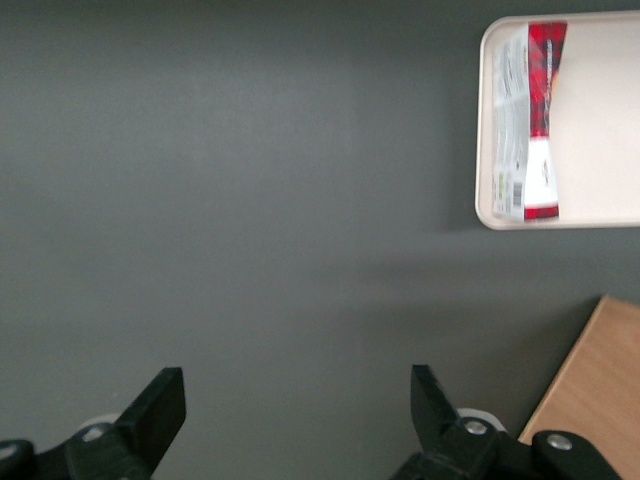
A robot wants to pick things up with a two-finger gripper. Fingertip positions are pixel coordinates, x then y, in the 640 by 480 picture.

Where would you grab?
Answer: [[497, 114], [558, 121]]

